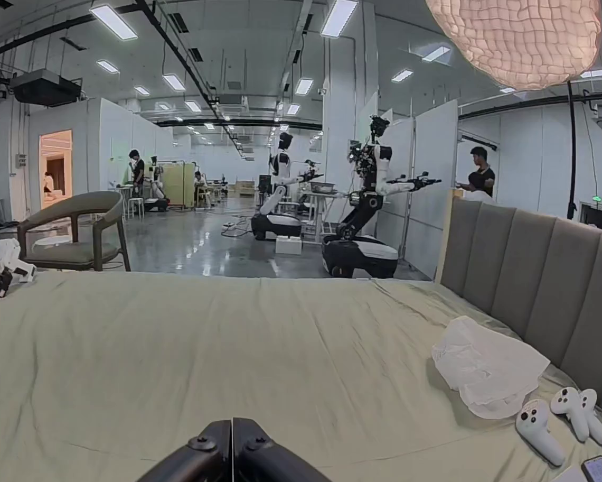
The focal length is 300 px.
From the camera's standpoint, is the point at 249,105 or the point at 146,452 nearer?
the point at 146,452

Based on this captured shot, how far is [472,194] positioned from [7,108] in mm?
9047

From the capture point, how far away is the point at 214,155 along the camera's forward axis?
7318mm

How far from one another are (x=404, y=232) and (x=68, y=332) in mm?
3567

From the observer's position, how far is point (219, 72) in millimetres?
7269

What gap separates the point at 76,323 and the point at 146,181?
22.690ft

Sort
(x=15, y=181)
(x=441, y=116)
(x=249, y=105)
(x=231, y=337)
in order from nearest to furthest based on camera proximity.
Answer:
(x=231, y=337) → (x=441, y=116) → (x=15, y=181) → (x=249, y=105)

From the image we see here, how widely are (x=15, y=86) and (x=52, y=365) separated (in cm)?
735.1

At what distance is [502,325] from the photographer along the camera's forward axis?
2.502 feet

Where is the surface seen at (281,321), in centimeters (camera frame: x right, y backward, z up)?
(-4.5, -70.2, -19.1)

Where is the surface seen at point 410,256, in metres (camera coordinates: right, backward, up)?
(1.280, -3.397, -0.146)

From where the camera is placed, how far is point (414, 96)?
7113 mm

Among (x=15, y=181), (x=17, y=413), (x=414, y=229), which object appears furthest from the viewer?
(x=15, y=181)

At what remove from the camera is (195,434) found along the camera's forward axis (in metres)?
0.321

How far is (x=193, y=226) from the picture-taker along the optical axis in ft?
16.439

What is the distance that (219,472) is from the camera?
67 mm

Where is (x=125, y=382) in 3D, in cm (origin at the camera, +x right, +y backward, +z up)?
(-28.2, -39.2, -22.7)

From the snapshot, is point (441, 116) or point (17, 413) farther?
point (441, 116)

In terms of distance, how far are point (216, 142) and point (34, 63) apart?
507.8 centimetres

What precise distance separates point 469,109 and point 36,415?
9.580 meters

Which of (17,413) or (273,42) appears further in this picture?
(273,42)

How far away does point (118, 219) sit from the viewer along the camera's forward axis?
4.586 ft

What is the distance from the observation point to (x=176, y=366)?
46.4 centimetres
